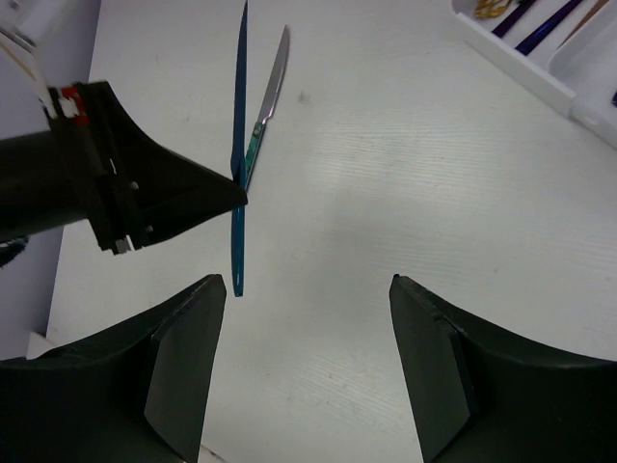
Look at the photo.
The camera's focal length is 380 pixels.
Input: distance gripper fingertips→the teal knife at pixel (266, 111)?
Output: 0.350 m
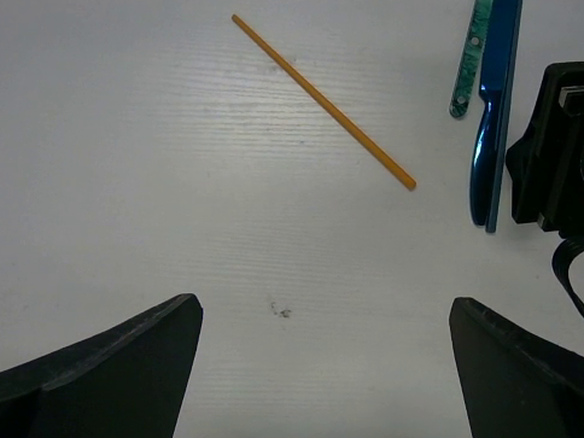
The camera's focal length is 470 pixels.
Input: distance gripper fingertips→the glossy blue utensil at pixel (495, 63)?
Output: 0.287 m
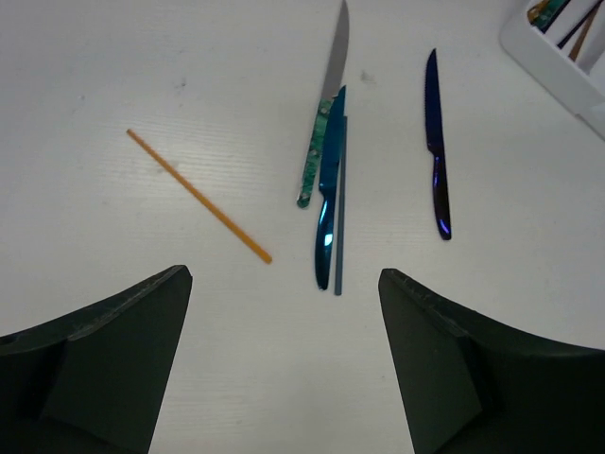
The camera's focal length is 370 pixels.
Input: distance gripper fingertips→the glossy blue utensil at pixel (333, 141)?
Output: 0.260 m
